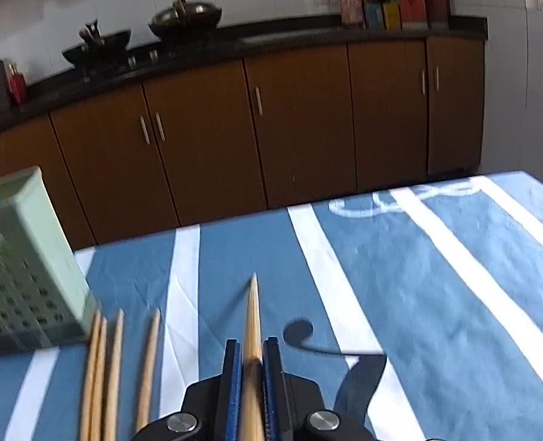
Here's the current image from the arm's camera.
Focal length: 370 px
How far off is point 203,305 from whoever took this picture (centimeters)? It's 29.8 cm away.
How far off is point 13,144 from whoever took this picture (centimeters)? It's 113.9 cm away.
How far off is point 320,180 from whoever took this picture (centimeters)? It's 154.2 cm away.
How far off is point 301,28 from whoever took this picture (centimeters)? It's 170.8 cm away.
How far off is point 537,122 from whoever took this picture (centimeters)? It's 122.9 cm away.
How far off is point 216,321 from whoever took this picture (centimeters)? It's 28.0 cm away.
